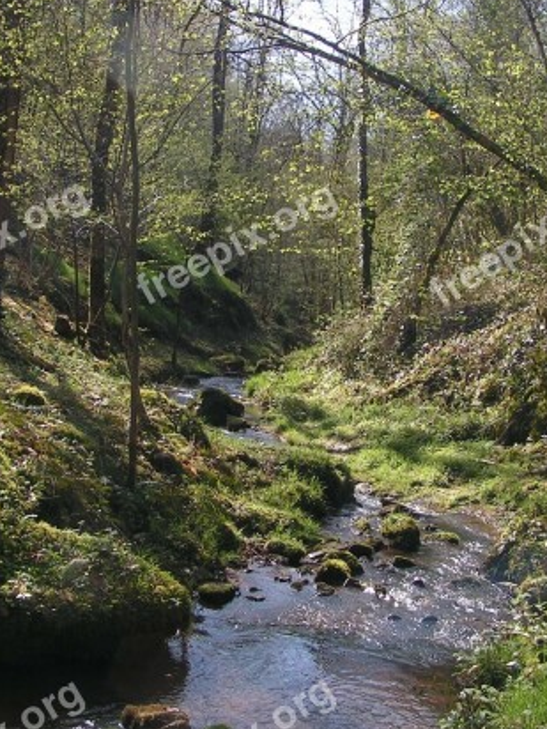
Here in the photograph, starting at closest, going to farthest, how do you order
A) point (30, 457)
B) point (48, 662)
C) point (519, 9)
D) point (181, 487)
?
1. point (48, 662)
2. point (30, 457)
3. point (181, 487)
4. point (519, 9)

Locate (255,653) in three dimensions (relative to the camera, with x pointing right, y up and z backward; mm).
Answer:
(-136, -2233, -7136)

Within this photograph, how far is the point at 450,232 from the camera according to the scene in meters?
18.8

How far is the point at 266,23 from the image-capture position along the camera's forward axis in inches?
366

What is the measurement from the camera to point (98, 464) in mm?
9004

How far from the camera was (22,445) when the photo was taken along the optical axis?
825cm

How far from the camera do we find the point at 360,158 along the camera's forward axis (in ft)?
75.2

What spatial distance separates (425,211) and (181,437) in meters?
9.39

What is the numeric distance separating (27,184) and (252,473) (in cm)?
484

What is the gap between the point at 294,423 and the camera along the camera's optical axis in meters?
16.2

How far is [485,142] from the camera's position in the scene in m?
9.75

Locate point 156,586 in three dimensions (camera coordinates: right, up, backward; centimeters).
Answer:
(-92, -175, -727)

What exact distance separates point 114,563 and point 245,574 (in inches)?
77.4

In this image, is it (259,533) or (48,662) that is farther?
(259,533)

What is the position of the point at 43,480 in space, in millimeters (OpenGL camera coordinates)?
(-1980, -992, -7856)

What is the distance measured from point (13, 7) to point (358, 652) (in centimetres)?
742

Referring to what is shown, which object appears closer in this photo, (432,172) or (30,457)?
(30,457)

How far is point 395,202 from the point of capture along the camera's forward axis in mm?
19265

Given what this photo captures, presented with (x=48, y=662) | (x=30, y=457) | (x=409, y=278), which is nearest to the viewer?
(x=48, y=662)

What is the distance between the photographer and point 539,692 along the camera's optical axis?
5.33 m

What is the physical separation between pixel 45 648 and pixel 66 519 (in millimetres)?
1507

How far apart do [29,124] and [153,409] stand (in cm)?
475

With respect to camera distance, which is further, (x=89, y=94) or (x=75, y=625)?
(x=89, y=94)
